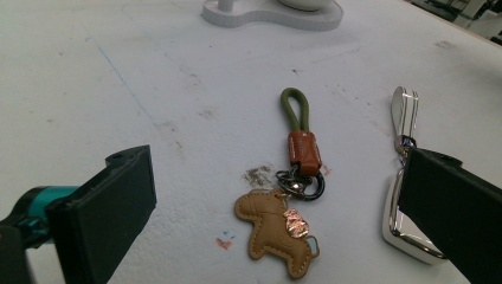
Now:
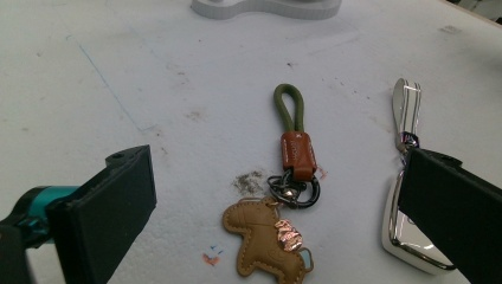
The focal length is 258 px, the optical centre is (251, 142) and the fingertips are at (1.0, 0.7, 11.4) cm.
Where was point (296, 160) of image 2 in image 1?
[302, 156]
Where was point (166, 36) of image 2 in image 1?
[179, 41]
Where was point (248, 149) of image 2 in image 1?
[257, 146]
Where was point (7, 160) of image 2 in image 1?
[34, 148]
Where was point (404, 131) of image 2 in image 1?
[402, 135]
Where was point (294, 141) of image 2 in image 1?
[300, 139]
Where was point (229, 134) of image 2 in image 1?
[239, 131]
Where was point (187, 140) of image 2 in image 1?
[200, 135]
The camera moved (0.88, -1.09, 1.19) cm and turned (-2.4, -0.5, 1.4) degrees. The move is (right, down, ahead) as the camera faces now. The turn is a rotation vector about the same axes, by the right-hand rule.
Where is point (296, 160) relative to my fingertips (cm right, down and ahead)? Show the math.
Same point in image 1: (302, 156)
Lens distortion: small
Without the rotation = (302, 156) rotated by (2.4, 0.5, -1.4) degrees = (304, 144)
Parallax in y = 144 - 160 = -16 px
Pixels from centre = 144 - 142 = 2 px
Depth = (focal length · move down - pixels from centre · move ahead) / parallax = (258 · (-1.09) - 2 · 1.19) / (-16) = (-281.22 - 2.38) / (-16) = -283.6 / (-16) = 17.7 cm
Right of the camera = (x - centre x) · depth / focal length = (296 - 251) · 17.7 / 258 = 3.1 cm
Down from the camera = (y - centre y) · depth / focal length = (160 - 142) · 17.7 / 258 = 1.2 cm
Offset = (right, down, depth) - fingertips = (3.1, 1.2, 17.7) - (1.0, 0.7, 11.4) = (2.1, 0.5, 6.3) cm
Between the fingers? no
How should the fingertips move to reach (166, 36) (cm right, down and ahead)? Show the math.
Same point in image 1: (179, 41)
Lens distortion: small
Without the rotation = (179, 41) rotated by (2.4, 0.5, -1.4) degrees = (178, 30)
Parallax in x = 178 - 166 = 12 px
Pixels from centre = 178 - 251 = -73 px
Depth = (focal length · move right - pixels from centre · move ahead) / parallax = (258 · 0.88 - (-73) · 1.19) / 12 = (227.04 - (-86.87)) / 12 = 313.91 / 12 = 26.2 cm
Right of the camera ≈ -8.7 cm
Down from the camera ≈ -10.9 cm
Offset = (right, down, depth) - fingertips = (-8.7, -10.9, 26.2) - (1.0, 0.7, 11.4) = (-9.7, -11.6, 14.8) cm
Between the fingers? no
